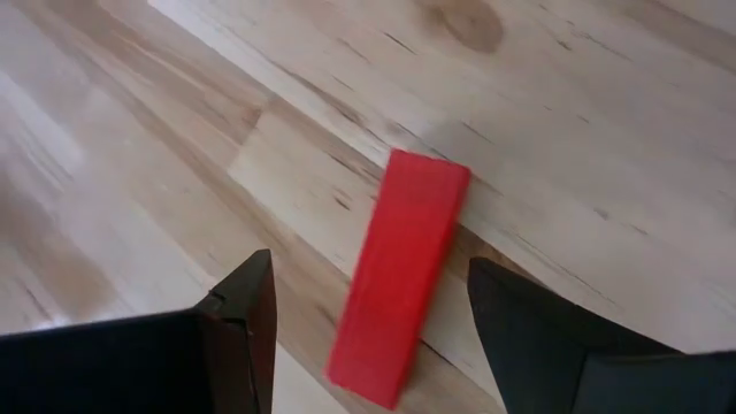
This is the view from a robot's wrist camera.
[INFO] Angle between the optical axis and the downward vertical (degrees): 20°
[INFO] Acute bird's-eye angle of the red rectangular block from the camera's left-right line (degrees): 72°
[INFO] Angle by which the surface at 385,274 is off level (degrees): 3°
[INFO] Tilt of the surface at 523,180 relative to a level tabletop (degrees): 0°
